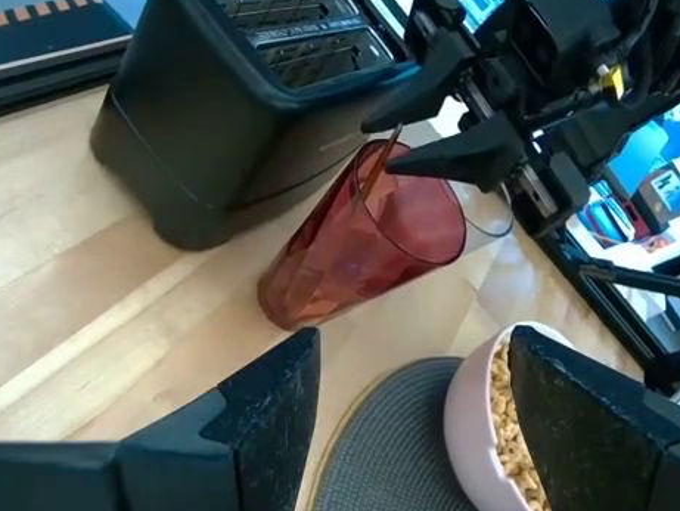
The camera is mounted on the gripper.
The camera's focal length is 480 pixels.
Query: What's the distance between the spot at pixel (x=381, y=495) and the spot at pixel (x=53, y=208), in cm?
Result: 31.7 cm or so.
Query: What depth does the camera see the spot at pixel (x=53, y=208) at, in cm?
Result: Roughly 33.5 cm.
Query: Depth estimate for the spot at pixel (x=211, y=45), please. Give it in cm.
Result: Close to 27.2 cm.
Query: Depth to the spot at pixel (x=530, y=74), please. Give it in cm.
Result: I'd say 29.0 cm.
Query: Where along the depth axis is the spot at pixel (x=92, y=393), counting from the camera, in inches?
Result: It's 11.6 in away.
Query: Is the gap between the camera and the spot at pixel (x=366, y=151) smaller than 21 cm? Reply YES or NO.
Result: NO
